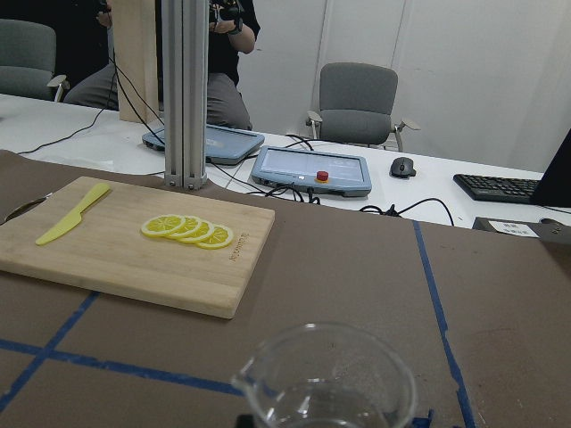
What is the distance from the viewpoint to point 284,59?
2.44 meters

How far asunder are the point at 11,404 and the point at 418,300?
1.432ft

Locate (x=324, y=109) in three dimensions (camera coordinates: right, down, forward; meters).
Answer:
(0.211, -0.577, 2.300)

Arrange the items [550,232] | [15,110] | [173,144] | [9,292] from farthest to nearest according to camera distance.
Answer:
[15,110]
[550,232]
[173,144]
[9,292]

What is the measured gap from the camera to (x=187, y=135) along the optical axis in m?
0.67

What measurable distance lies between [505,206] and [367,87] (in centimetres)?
139.5

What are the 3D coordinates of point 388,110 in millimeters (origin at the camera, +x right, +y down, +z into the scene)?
(576, -580, 2331)

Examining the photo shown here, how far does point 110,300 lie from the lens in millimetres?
458

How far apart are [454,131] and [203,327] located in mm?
2447

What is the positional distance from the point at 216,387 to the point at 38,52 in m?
2.60

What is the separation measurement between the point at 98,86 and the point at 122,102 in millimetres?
282

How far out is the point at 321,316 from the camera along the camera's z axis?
0.47 metres

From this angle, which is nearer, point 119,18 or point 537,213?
point 537,213

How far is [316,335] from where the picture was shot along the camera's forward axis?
443mm

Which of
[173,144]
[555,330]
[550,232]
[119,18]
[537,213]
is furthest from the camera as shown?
[119,18]

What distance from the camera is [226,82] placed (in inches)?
62.71

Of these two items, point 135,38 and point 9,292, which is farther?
point 135,38

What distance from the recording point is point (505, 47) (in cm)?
228.5

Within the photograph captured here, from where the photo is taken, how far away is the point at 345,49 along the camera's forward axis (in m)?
2.37

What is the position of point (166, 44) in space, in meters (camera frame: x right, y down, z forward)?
(-0.176, -0.248, 0.606)

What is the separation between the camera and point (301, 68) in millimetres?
2447

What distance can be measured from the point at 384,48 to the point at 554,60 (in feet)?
3.03
